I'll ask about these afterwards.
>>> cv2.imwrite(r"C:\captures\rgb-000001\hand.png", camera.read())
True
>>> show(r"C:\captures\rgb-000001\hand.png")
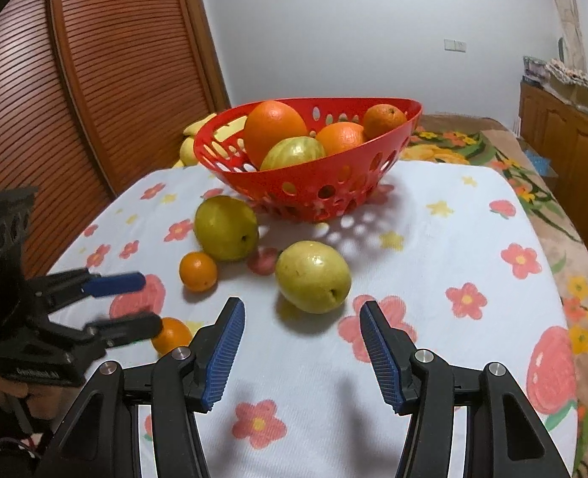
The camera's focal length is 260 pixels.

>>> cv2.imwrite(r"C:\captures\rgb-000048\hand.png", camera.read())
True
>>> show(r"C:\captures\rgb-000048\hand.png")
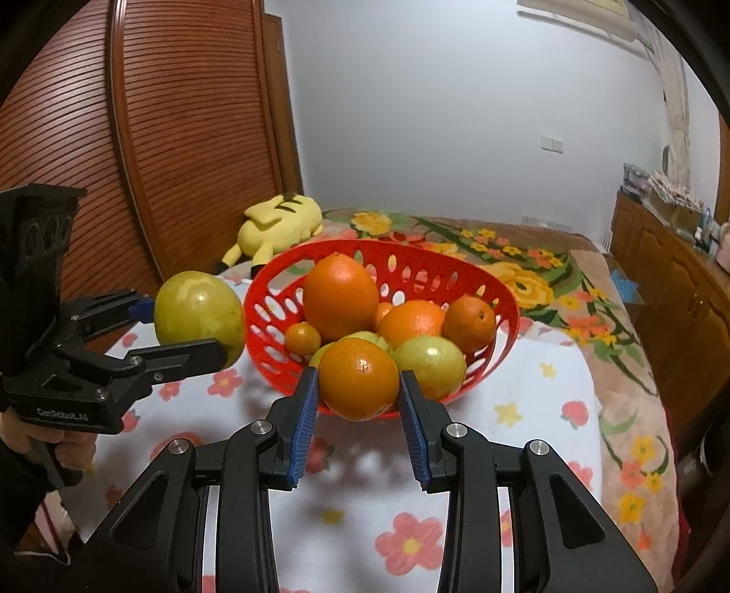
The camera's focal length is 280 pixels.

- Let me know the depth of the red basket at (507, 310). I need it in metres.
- Maybe 0.214 meters.
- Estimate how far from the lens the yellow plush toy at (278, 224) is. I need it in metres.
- The camera is 1.012 meters from the yellow plush toy at (278, 224).
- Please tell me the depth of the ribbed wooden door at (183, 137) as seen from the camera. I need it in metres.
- 0.684 meters or so.
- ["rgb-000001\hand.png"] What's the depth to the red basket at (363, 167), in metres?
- It's about 0.182 meters away.
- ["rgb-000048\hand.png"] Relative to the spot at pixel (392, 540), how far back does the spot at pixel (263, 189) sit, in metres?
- About 0.977 meters further away.
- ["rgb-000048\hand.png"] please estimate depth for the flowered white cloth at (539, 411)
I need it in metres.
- The camera is 0.224 meters from the flowered white cloth at (539, 411).
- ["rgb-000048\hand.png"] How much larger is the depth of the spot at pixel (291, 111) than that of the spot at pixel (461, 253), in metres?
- My estimate is 0.776 meters.
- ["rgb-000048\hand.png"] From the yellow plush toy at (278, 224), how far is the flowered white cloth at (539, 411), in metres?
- 1.010 meters
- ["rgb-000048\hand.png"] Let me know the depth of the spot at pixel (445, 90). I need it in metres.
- Approximately 1.398 meters.
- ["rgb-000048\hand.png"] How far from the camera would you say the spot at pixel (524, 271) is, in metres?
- The depth is 0.908 meters.
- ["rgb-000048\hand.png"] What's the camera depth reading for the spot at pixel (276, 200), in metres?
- Its depth is about 1.084 meters.
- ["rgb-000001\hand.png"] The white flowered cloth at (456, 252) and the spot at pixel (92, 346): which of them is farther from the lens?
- Farther: the white flowered cloth at (456, 252)
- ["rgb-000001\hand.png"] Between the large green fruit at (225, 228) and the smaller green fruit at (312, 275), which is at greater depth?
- That would be the large green fruit.
